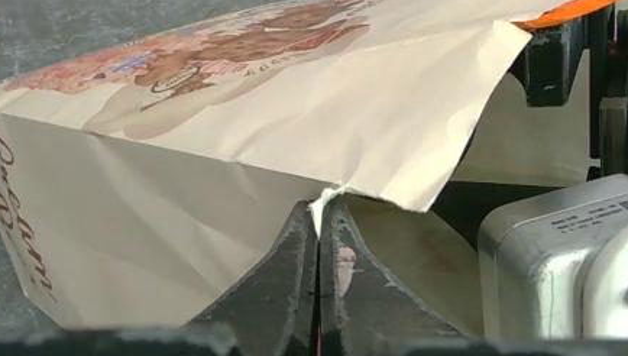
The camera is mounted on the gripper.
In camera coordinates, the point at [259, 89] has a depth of 17.0 centimeters.
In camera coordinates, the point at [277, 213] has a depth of 15.1 centimeters.
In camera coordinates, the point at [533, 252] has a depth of 12.5 centimeters.
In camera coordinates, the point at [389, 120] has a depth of 14.2 centimeters.
